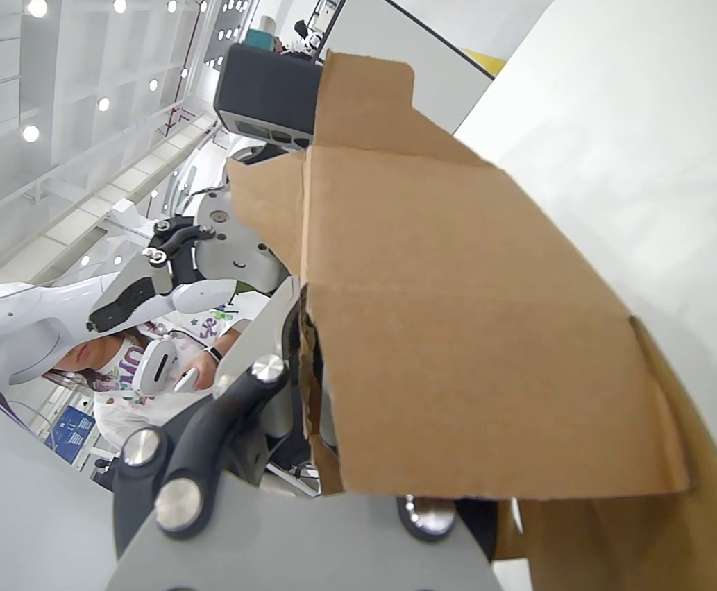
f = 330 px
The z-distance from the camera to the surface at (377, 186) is 107 mm.
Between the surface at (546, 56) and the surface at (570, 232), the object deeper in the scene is the surface at (546, 56).
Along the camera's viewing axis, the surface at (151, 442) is 70 mm out.
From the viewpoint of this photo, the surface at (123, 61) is 4310 mm away.
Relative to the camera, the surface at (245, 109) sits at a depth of 133 mm.
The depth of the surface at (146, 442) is 70 mm.
